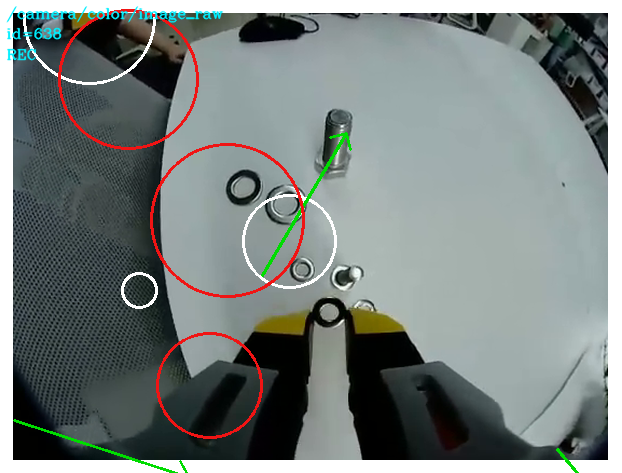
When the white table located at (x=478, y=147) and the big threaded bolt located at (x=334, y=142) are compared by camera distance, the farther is the white table.
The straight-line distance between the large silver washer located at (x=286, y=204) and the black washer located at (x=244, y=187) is 45mm.
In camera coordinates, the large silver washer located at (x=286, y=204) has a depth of 203mm.
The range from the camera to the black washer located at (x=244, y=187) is 208mm.
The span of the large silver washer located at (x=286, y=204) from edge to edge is 37mm.
